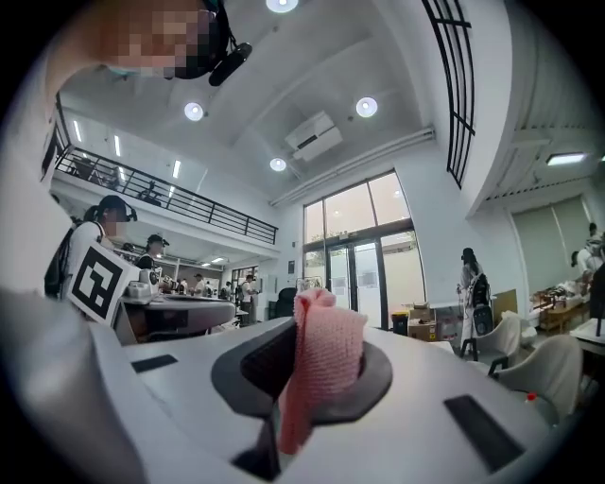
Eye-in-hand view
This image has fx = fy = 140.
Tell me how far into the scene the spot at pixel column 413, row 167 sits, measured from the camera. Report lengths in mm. 2987 millimetres
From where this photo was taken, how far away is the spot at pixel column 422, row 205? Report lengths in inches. 108.4 inches
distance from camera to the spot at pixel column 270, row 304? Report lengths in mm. 4672 millimetres
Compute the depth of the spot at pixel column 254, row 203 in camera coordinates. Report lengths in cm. 525.3 centimetres
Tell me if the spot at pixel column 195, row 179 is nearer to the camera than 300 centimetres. no
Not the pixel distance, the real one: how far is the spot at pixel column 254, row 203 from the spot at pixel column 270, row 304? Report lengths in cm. 381.6 centimetres
